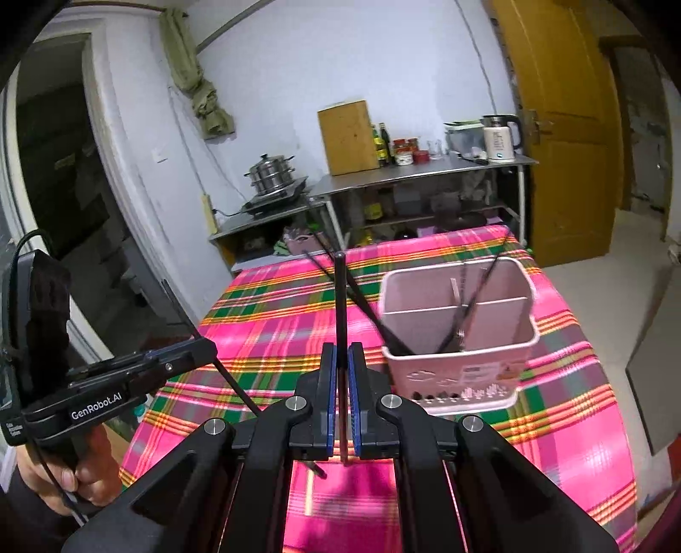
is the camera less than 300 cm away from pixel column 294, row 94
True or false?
true
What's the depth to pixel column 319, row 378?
Looking through the camera, pixel column 319, row 378 is about 9.3 cm away.
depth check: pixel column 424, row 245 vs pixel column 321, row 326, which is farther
For pixel column 424, row 245 versus pixel column 321, row 326, the deeper object is pixel column 424, row 245.
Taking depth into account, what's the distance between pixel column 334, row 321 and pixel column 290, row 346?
As the crow flies, pixel column 334, row 321 to pixel column 290, row 346 is 8.9 cm.
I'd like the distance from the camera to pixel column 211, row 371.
The depth of pixel column 211, row 371 is 43.0 cm.
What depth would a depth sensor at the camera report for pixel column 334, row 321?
From the lens, pixel column 334, row 321 is about 45.8 cm away.
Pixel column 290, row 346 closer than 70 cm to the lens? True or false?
true
